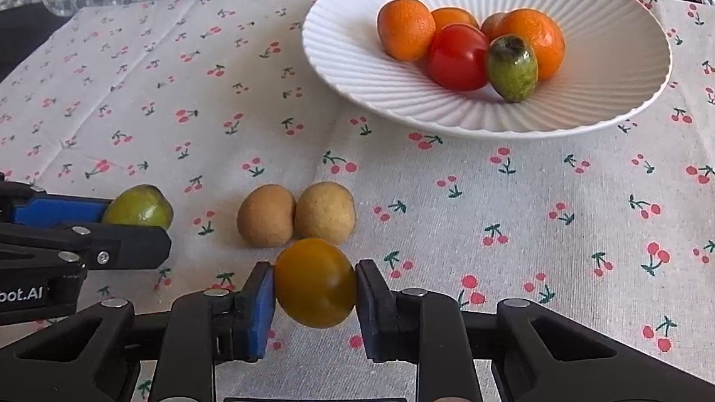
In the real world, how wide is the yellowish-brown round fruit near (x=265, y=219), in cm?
2.5 centimetres
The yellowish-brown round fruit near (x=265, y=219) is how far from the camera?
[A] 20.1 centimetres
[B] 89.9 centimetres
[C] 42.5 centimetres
A
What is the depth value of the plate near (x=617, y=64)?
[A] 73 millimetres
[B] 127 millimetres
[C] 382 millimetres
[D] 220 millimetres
D
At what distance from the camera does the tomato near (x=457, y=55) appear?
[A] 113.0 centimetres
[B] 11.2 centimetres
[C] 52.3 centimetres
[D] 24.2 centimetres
D
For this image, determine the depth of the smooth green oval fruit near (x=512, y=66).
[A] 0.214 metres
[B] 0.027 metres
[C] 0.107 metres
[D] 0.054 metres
A
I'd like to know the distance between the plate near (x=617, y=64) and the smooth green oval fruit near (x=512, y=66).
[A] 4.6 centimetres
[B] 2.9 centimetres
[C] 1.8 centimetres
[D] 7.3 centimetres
D
